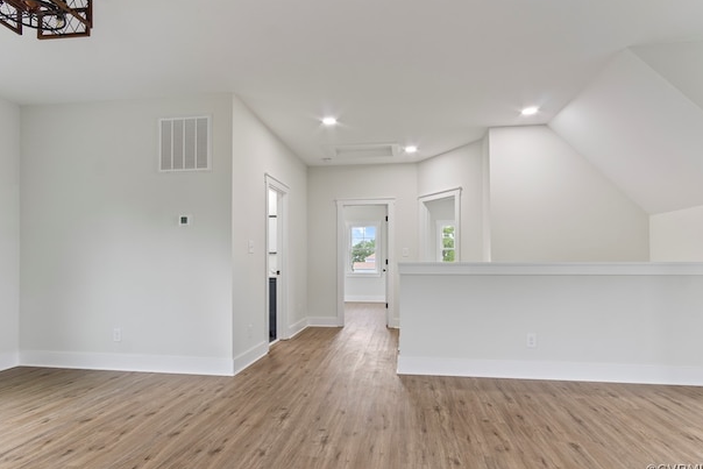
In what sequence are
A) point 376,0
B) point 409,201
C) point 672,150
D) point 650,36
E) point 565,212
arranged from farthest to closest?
point 409,201 > point 565,212 > point 672,150 > point 650,36 > point 376,0

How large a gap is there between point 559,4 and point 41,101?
4.67 metres

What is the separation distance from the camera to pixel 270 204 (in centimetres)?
611

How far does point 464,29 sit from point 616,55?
132cm

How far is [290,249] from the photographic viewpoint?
5654 mm

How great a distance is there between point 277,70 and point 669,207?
13.5 feet

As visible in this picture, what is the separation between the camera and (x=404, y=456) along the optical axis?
2224 millimetres

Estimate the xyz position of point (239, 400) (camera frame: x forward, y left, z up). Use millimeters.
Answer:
(3084, 871, -1290)

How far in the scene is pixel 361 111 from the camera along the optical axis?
4299mm

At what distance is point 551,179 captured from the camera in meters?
4.72

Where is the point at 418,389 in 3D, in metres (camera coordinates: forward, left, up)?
(3.36, -0.56, -1.30)

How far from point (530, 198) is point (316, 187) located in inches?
132

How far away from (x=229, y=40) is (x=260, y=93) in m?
0.95

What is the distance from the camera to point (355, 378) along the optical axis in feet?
12.0

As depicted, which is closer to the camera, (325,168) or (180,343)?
(180,343)

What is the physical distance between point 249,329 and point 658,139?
4227mm

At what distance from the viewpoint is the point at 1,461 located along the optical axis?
7.10 feet

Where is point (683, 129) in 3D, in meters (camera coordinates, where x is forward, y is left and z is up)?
(3.24, -2.66, 0.84)

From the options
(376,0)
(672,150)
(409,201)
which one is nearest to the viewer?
(376,0)

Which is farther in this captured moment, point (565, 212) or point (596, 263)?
point (565, 212)

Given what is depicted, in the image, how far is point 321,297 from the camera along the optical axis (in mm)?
6562

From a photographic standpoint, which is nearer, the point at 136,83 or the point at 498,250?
the point at 136,83

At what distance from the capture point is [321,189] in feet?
21.9
